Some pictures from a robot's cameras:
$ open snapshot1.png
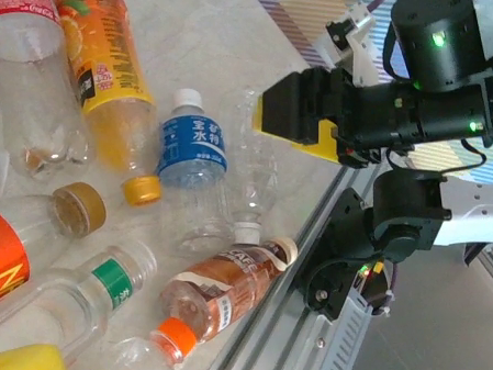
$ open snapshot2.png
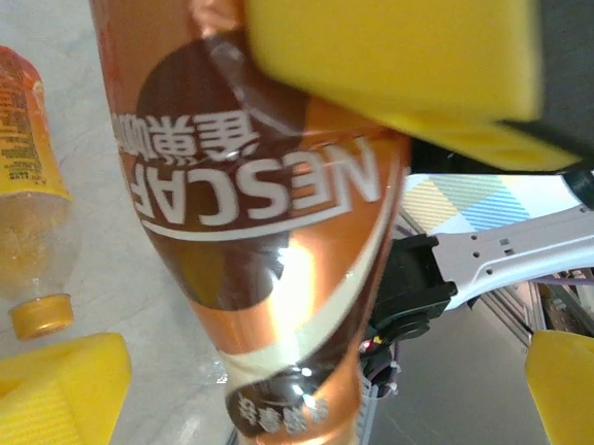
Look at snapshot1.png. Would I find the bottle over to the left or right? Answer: left
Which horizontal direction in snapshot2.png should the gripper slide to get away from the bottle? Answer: right
